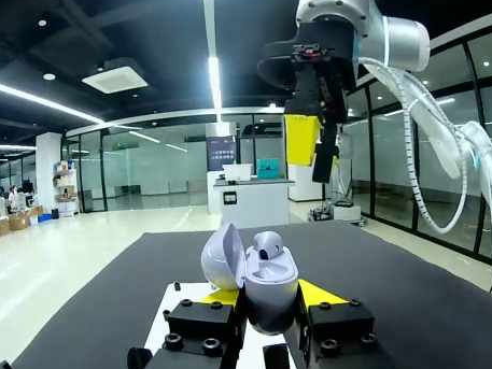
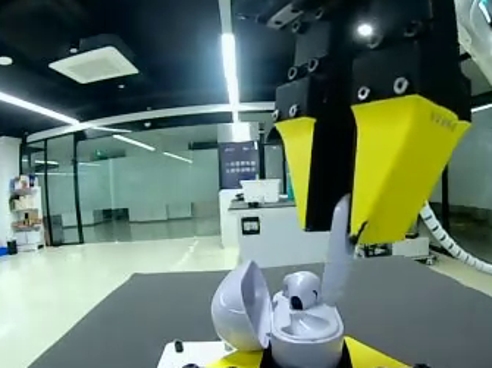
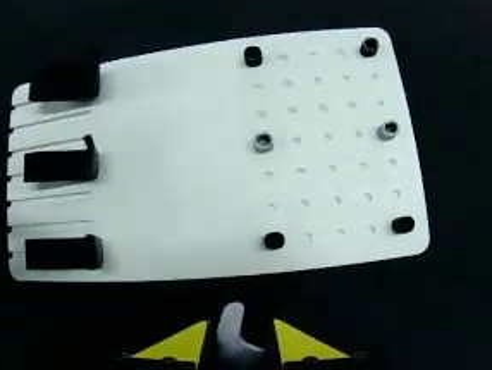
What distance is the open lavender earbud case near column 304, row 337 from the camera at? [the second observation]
The open lavender earbud case near column 304, row 337 appears at a camera distance of 8 cm.
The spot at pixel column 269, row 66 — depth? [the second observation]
Looking through the camera, the spot at pixel column 269, row 66 is about 377 cm away.
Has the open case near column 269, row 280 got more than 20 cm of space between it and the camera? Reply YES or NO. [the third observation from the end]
NO
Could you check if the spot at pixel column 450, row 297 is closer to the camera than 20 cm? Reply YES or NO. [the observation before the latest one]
NO
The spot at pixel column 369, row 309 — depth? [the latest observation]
The range from the camera to the spot at pixel column 369, row 309 is 21 cm.
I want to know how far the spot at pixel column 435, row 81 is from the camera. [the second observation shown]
The distance from the camera to the spot at pixel column 435, row 81 is 6 cm.
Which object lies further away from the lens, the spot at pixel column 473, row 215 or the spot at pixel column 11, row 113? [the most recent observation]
Of the spot at pixel column 473, row 215 and the spot at pixel column 11, row 113, the one with the larger depth is the spot at pixel column 11, row 113.
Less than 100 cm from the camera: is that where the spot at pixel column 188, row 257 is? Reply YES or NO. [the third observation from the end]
YES
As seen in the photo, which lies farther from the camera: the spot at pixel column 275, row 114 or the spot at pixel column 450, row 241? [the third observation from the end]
Checking the spot at pixel column 275, row 114 against the spot at pixel column 450, row 241, the farther from the camera turns out to be the spot at pixel column 275, row 114.
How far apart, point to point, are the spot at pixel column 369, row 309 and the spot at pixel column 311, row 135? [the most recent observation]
The spot at pixel column 369, row 309 and the spot at pixel column 311, row 135 sit about 12 cm from each other.
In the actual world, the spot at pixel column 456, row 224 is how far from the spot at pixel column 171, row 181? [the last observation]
The Euclidean distance from the spot at pixel column 456, row 224 to the spot at pixel column 171, row 181 measures 19 cm.
